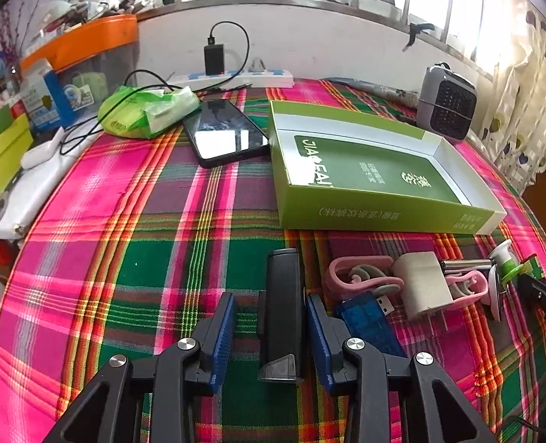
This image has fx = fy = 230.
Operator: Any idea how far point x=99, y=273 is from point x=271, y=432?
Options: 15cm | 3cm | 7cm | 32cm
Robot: 15cm
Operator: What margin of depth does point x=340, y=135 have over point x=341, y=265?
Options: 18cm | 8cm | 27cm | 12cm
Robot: 12cm
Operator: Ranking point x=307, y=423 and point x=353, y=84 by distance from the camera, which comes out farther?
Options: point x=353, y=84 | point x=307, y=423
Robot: point x=353, y=84
